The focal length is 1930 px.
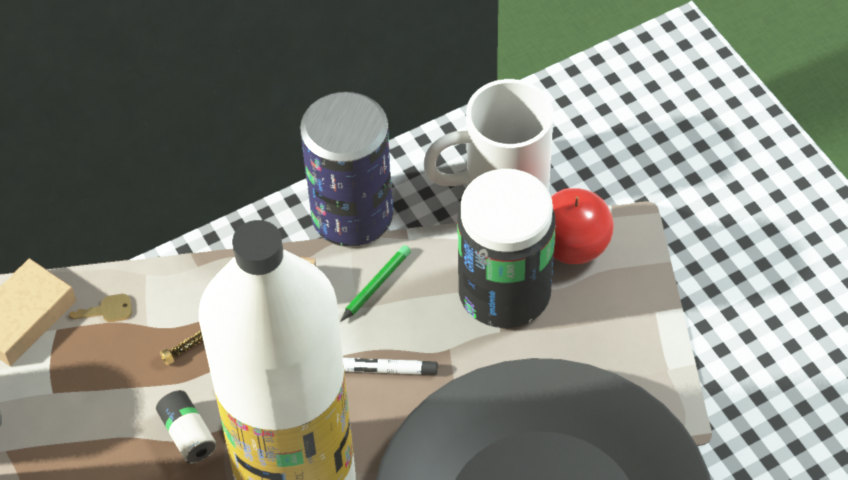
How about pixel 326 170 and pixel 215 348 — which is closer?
pixel 215 348

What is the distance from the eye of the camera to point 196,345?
1487 mm

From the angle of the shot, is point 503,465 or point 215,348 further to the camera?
point 503,465

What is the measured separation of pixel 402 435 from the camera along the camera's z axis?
1.413 meters

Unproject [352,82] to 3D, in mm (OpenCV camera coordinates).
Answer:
(-78, -172, 2103)

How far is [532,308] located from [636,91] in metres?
0.252

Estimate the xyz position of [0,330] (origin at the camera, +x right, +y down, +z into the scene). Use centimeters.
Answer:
(-32.4, 6.9, 147.4)

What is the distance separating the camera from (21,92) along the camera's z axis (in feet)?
6.053

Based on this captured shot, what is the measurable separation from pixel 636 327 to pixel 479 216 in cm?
17.2

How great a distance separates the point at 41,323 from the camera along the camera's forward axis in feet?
4.870

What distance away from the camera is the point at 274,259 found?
1.162m

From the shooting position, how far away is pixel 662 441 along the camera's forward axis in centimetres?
141.2

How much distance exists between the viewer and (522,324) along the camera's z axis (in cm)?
148.3

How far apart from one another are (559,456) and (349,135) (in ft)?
0.937

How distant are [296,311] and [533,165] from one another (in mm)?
365

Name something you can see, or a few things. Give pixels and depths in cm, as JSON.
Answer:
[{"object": "bottle", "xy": [277, 362], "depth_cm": 120.1}, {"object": "mug", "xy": [503, 124], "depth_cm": 155.4}]

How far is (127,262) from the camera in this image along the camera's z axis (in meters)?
1.532

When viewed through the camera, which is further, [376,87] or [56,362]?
[376,87]
